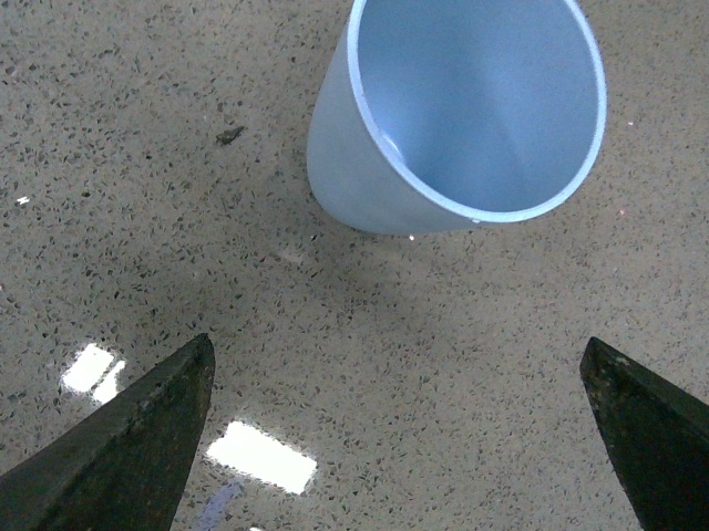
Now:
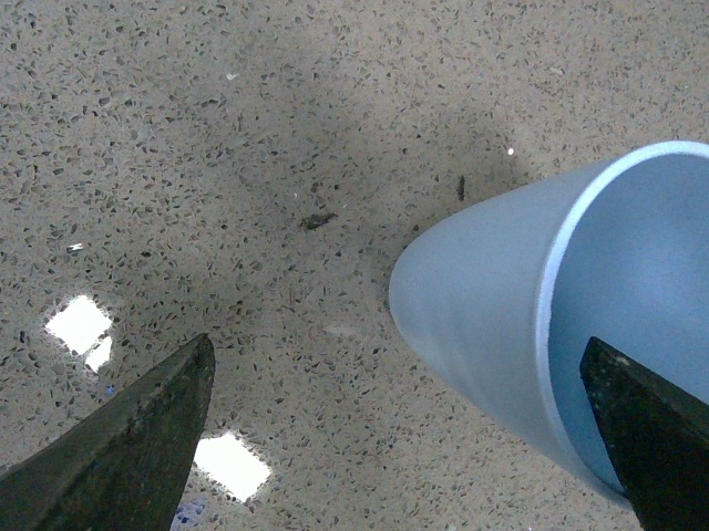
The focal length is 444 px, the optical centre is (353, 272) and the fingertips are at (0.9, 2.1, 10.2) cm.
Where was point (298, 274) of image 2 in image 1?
[226, 185]
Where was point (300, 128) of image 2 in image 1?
[193, 59]
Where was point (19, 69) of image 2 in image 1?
out of view
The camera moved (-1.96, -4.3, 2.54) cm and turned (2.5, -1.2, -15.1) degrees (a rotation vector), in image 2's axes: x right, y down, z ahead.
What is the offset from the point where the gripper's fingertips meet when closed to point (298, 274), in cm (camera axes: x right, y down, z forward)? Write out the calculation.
In image 1: (226, 185)
Lens distortion: small
Corrected for the turn = (226, 185) rotated by (-2.5, 1.2, 15.1) degrees = (261, 177)
Parallax in y = 177 - 274 = -97 px
Pixels from centre = 177 - 272 = -95 px
Depth = (focal length * move down - pixels from centre * move ahead) / parallax = (444 * (-4.3) - (-95) * 2.54) / (-97) = (-1909.2 - (-241.3)) / (-97) = -1667.9 / (-97) = 17.2 cm
Right of the camera = (x - centre x) * depth / focal length = (298 - 353) * 17.2 / 444 = -2.1 cm
Down from the camera = (y - centre y) * depth / focal length = (274 - 272) * 17.2 / 444 = 0.1 cm
Offset = (right, down, depth) - fingertips = (-2.1, 0.1, 17.2) - (0.9, 2.1, 10.2) = (-3.0, -2.0, 7.0) cm
Between the fingers? no
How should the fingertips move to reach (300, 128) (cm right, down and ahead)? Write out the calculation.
In image 1: (193, 59)
Lens distortion: small
Corrected for the turn = (193, 59) rotated by (-2.5, 1.2, 15.1) degrees = (263, 51)
Parallax in y = 51 - 128 = -77 px
Pixels from centre = 51 - 272 = -221 px
Depth = (focal length * move down - pixels from centre * move ahead) / parallax = (444 * (-4.3) - (-221) * 2.54) / (-77) = (-1909.2 - (-561.34)) / (-77) = -1347.86 / (-77) = 17.5 cm
Right of the camera = (x - centre x) * depth / focal length = (300 - 353) * 17.5 / 444 = -2.1 cm
Down from the camera = (y - centre y) * depth / focal length = (128 - 272) * 17.5 / 444 = -5.7 cm
Offset = (right, down, depth) - fingertips = (-2.1, -5.7, 17.5) - (0.9, 2.1, 10.2) = (-3.0, -7.8, 7.3) cm
Between the fingers? no
